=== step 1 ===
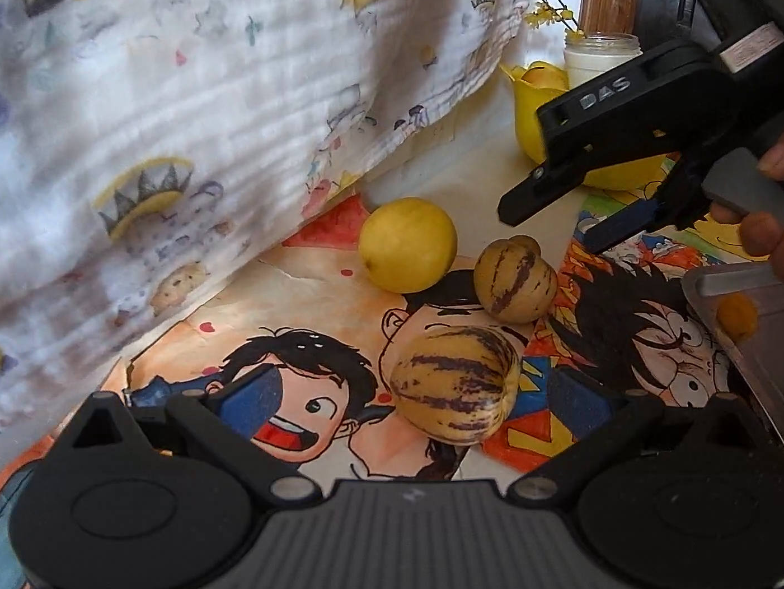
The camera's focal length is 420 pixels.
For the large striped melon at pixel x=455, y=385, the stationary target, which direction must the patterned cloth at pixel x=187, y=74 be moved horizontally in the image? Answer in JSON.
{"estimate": "right"}
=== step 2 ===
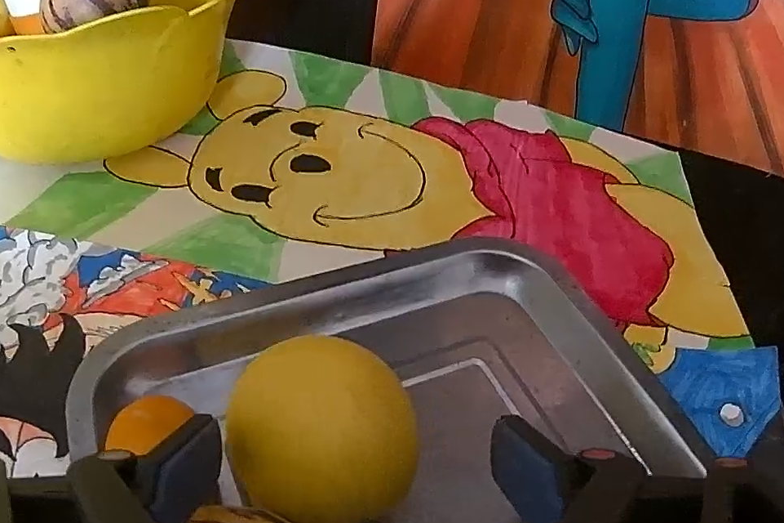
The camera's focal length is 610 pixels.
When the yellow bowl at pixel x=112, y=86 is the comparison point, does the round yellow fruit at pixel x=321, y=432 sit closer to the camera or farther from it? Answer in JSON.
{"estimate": "closer"}
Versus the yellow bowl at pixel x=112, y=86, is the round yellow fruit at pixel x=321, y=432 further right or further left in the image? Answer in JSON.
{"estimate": "right"}
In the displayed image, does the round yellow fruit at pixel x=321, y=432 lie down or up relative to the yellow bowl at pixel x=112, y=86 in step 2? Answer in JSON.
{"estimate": "down"}
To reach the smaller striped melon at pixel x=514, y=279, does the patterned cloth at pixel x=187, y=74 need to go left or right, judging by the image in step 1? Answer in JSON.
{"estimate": "right"}
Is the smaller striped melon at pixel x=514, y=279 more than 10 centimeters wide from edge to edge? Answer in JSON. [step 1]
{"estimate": false}
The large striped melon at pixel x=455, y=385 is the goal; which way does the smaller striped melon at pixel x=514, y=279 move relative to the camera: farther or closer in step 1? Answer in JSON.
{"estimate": "closer"}
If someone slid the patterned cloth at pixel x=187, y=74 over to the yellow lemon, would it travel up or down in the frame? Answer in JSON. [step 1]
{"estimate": "down"}
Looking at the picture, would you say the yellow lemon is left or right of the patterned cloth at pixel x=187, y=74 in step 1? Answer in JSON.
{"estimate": "right"}
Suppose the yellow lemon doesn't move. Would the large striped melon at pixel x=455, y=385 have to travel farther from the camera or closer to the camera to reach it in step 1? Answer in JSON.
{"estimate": "farther"}
